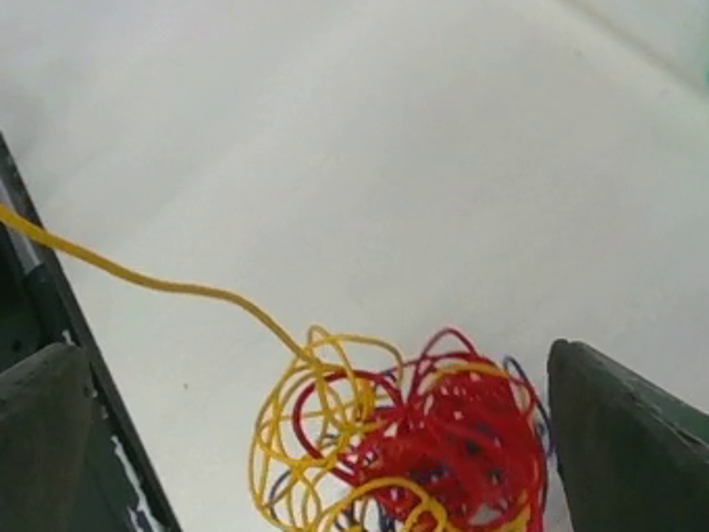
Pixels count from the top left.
- the point at (x=396, y=285) vs the point at (x=705, y=406) closest: The point at (x=705, y=406)
- direct distance the point at (x=570, y=381)–the point at (x=493, y=348): 23.3 cm
- the point at (x=71, y=156) camera range: 50.7 cm
- the point at (x=423, y=339) depth: 38.3 cm
- d(the point at (x=146, y=181), the point at (x=423, y=339)): 18.5 cm
- straight-line distance the point at (x=396, y=285) to the point at (x=71, y=156): 22.2 cm
- the point at (x=493, y=348) depth from viewpoint: 36.9 cm
- closer one (the point at (x=570, y=381), the point at (x=146, y=181)): The point at (x=570, y=381)
